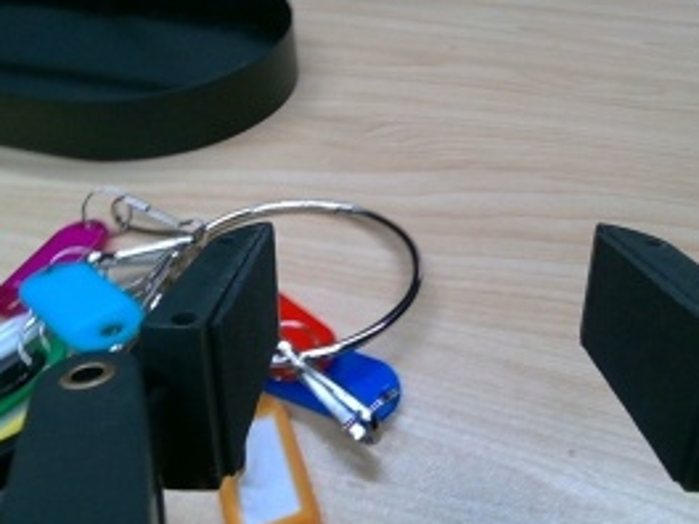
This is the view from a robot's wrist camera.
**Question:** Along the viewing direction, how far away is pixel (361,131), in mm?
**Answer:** about 268 mm

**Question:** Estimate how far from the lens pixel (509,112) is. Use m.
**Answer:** about 0.278 m

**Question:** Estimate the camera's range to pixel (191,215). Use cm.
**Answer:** about 22.8 cm

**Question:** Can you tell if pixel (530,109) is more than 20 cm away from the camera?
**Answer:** yes

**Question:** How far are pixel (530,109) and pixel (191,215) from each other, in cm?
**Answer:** about 16.9 cm

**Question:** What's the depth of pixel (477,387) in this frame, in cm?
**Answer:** about 16.7 cm

